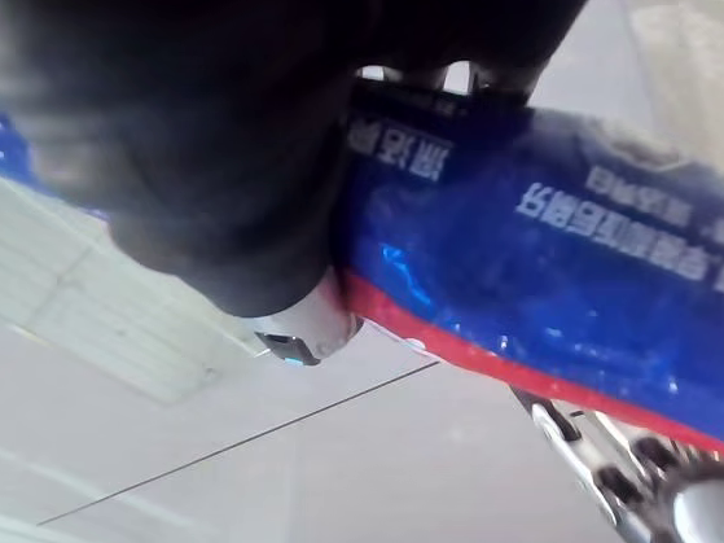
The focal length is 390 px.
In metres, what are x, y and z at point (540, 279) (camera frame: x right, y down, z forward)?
(0.033, 0.002, 0.076)

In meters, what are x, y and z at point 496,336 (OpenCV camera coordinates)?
(0.027, 0.013, 0.079)

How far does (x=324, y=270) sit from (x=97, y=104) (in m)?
0.056

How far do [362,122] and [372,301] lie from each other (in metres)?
0.042

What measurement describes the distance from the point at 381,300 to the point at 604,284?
4.6 centimetres

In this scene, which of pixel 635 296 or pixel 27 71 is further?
pixel 635 296

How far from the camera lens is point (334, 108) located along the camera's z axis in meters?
0.066

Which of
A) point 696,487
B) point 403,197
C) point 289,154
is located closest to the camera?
point 289,154

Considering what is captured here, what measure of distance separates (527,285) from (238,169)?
0.184 ft

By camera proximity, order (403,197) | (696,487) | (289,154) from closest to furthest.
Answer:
(289,154), (403,197), (696,487)

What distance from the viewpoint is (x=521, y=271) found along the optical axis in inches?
3.03

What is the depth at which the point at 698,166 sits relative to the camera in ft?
0.272

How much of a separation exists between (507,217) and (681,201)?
32mm

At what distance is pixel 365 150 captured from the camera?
84 millimetres

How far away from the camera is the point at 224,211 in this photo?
0.065m

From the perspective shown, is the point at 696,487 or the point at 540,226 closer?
the point at 540,226

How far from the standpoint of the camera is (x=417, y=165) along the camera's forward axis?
8.3 centimetres

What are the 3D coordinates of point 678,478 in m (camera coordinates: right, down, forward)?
(0.112, 0.074, 0.141)

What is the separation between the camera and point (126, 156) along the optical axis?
0.052 m

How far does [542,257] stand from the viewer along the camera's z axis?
0.076 m

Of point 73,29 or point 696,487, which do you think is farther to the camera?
point 696,487

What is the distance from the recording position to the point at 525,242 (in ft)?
0.254
